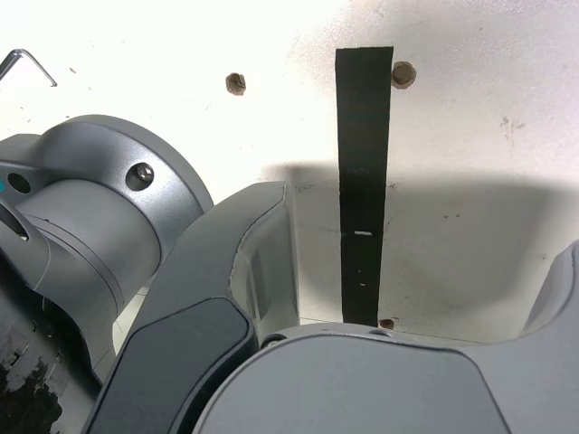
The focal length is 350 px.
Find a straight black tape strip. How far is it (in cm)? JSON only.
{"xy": [363, 68], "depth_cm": 12.6}
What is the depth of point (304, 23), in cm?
12.3
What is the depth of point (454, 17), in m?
0.111
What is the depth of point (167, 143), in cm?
16.4
